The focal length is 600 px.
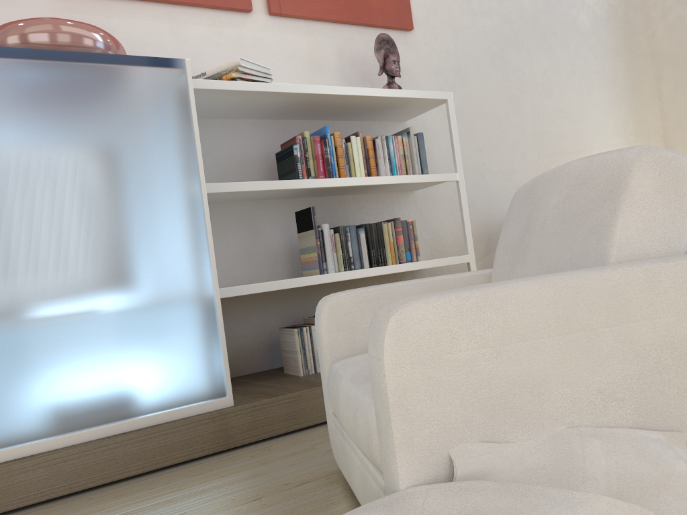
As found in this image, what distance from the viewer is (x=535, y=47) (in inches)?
176

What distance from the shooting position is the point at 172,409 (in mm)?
2237

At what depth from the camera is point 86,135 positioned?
216cm

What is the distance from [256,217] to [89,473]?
1556mm

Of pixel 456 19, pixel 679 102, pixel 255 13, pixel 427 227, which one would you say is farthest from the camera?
pixel 679 102

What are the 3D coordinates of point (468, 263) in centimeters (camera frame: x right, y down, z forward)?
(70, 3, 335)

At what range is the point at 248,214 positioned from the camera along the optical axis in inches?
125

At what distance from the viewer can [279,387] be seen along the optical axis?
263 centimetres

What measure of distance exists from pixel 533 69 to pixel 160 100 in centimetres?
310

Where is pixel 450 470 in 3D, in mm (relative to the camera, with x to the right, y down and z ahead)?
(196, 390, 1092)

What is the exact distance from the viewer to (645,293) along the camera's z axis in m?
1.18

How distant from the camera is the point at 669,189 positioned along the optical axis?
1361 millimetres

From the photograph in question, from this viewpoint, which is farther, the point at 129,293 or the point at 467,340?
the point at 129,293

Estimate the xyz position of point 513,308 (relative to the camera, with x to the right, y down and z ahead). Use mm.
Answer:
(322, 97, 1128)

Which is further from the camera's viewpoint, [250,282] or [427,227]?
[427,227]

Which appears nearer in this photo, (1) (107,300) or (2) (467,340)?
(2) (467,340)

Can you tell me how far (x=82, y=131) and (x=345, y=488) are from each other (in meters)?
1.54

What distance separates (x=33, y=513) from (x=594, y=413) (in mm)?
1731

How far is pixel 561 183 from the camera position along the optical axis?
5.32ft

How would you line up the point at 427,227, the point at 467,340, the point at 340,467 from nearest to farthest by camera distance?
the point at 467,340, the point at 340,467, the point at 427,227

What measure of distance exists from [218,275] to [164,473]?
3.79 ft

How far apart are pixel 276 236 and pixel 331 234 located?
404mm

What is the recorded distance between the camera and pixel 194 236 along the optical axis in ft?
7.65
